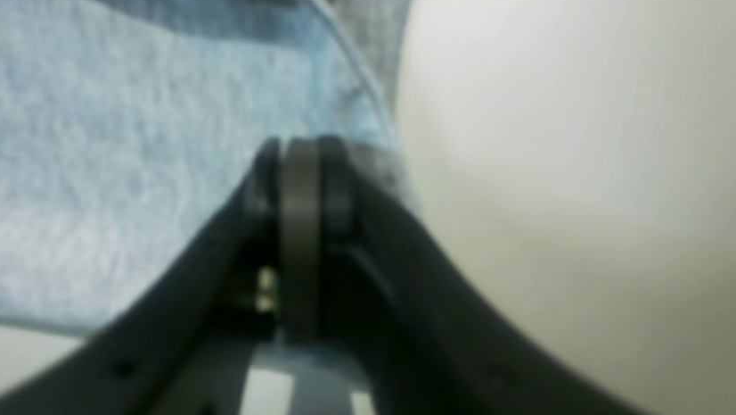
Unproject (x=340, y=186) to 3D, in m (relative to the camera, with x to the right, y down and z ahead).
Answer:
(-0.005, -0.004, 0.091)

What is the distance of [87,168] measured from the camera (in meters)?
0.117

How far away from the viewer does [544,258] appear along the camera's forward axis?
0.132 meters

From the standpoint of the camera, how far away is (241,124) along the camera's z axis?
118 mm

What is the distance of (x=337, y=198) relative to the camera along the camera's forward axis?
9.0 cm

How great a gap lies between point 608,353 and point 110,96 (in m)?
0.145

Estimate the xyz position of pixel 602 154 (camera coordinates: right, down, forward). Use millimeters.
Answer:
(58, -13, 129)

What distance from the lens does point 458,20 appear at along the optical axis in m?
0.121

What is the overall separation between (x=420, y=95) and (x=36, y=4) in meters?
0.098

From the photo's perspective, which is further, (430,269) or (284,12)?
(284,12)

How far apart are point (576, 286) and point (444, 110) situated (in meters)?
0.057

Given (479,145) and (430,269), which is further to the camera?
(479,145)

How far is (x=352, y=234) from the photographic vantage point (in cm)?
9.0

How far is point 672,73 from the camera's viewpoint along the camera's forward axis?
0.416 feet

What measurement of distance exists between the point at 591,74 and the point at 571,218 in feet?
0.117

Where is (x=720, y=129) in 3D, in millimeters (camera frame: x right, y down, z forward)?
(85, -19, 130)

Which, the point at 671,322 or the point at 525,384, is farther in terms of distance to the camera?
the point at 671,322

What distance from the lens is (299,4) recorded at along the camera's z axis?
0.113 m

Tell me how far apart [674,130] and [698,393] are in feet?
0.230

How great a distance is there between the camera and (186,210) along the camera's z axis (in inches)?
4.72

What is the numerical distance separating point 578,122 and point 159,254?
0.361 feet
